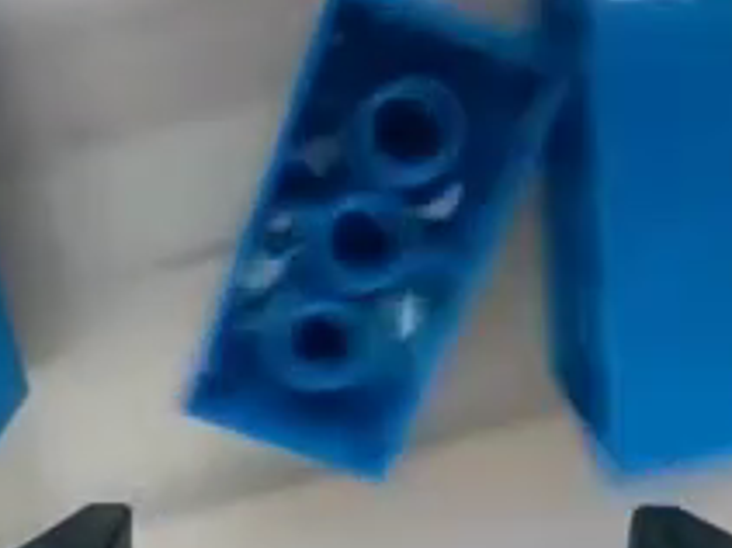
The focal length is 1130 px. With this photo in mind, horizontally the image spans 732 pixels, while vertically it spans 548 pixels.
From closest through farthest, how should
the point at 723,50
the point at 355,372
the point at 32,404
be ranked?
the point at 723,50 → the point at 355,372 → the point at 32,404

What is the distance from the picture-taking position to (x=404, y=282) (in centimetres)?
15.3

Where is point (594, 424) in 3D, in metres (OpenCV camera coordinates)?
(0.031, 0.020, 0.152)

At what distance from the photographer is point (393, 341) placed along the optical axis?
156mm

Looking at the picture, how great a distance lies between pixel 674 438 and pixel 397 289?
4.1 centimetres

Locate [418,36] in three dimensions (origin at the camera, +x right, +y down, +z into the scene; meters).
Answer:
(0.006, -0.029, 0.143)

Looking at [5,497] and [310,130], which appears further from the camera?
[5,497]

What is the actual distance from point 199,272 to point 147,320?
0.47 inches

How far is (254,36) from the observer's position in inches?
6.48

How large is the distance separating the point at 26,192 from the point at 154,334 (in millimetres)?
30

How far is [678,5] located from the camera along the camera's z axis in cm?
12.8

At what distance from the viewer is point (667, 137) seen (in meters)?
0.133

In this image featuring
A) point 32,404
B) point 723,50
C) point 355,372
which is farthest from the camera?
point 32,404

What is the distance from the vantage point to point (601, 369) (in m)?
0.145

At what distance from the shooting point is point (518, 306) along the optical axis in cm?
17.7

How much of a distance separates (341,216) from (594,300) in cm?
3.5

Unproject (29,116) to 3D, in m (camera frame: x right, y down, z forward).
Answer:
(-0.051, -0.024, 0.169)

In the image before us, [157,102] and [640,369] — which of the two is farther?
[157,102]

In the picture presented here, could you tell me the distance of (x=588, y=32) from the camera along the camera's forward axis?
0.131m

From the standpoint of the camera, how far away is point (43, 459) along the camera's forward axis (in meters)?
0.186

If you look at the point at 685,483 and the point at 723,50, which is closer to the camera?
the point at 723,50

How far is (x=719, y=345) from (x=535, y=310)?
0.039 m

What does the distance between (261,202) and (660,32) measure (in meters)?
0.052
